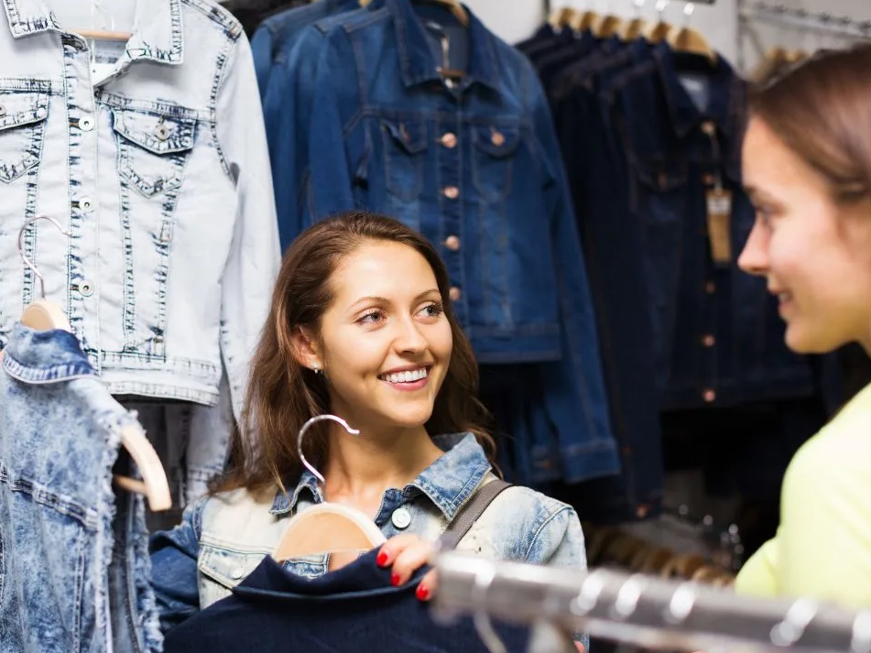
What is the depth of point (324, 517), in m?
1.44
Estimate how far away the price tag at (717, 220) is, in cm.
289.8
